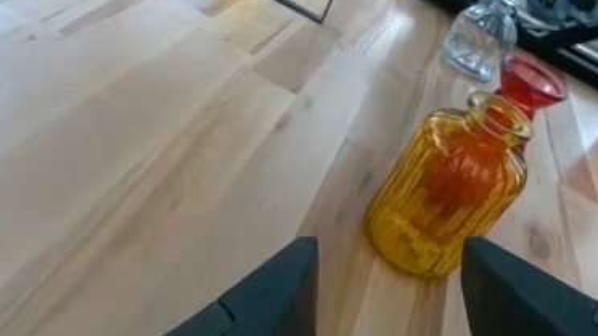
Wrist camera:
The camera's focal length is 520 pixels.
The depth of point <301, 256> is 9 cm.
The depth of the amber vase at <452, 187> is 24 cm.
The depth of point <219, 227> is 26 cm.
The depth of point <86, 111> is 29 cm.
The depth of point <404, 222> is 26 cm.
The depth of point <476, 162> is 24 cm.
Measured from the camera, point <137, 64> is 33 cm away.
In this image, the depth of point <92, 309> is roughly 21 cm.
